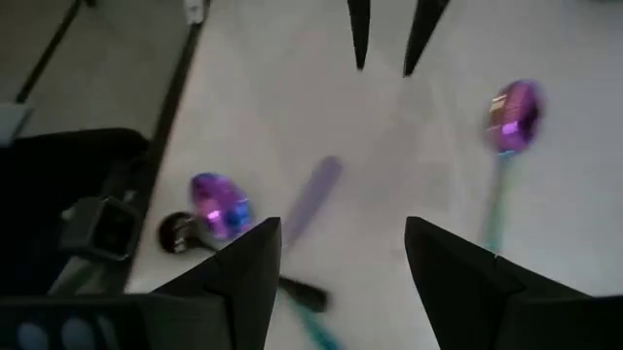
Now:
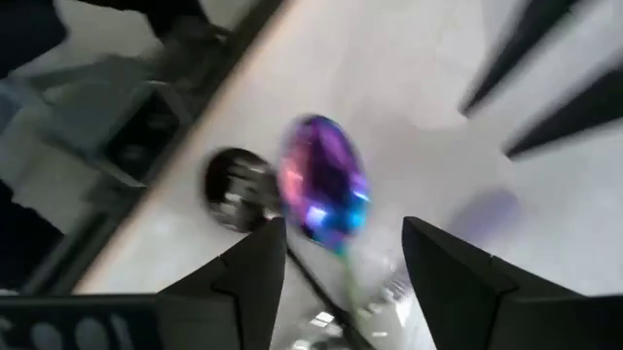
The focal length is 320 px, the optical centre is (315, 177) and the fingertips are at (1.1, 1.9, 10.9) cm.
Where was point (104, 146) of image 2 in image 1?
[93, 239]
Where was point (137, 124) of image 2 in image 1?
[107, 221]
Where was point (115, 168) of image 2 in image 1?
[104, 251]
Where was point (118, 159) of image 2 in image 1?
[103, 245]
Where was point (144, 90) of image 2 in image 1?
[104, 205]
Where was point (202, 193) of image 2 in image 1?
[161, 247]
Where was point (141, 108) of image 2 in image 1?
[103, 211]
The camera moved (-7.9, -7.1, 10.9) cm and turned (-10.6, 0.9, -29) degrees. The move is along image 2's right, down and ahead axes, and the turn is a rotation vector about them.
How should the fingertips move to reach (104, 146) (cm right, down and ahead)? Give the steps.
Match in image 1: (93, 239)
Lens distortion: small
Without the rotation = (93, 239) rotated by (10.6, -0.9, 29) degrees = (95, 63)
Parallax in y = 63 - 146 = -83 px
Pixels from centre = 63 - 177 = -114 px
Depth = (focal length * move down - pixels from centre * move ahead) / parallax = (320 * (-7.1) - (-114) * 10.9) / (-83) = (-2272 - (-1242.6)) / (-83) = -1029.4 / (-83) = 12.4 cm
Right of the camera = (x - centre x) * depth / focal length = (104 - 315) * 12.4 / 320 = -8.2 cm
Down from the camera = (y - centre y) * depth / focal length = (146 - 177) * 12.4 / 320 = -1.2 cm
Offset = (right, down, depth) - fingertips = (-8.2, -1.2, 12.4) - (1.1, 1.9, 10.9) = (-9.3, -3.1, 1.5) cm
Would the fingertips close on that exact spot? no
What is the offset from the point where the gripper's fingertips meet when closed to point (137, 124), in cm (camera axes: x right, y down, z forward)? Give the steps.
Match in image 1: (107, 221)
Lens distortion: small
Without the rotation = (107, 221) rotated by (10.6, -0.9, 29) degrees = (115, 53)
Parallax in y = 53 - 124 = -71 px
Pixels from centre = 53 - 177 = -124 px
Depth = (focal length * move down - pixels from centre * move ahead) / parallax = (320 * (-7.1) - (-124) * 10.9) / (-71) = (-2272 - (-1351.6)) / (-71) = -920.4 / (-71) = 13.0 cm
Right of the camera = (x - centre x) * depth / focal length = (137 - 315) * 13.0 / 320 = -7.2 cm
Down from the camera = (y - centre y) * depth / focal length = (124 - 177) * 13.0 / 320 = -2.2 cm
Offset = (right, down, depth) - fingertips = (-7.2, -2.2, 13.0) - (1.1, 1.9, 10.9) = (-8.3, -4.1, 2.1) cm
Would the fingertips close on that exact spot? no
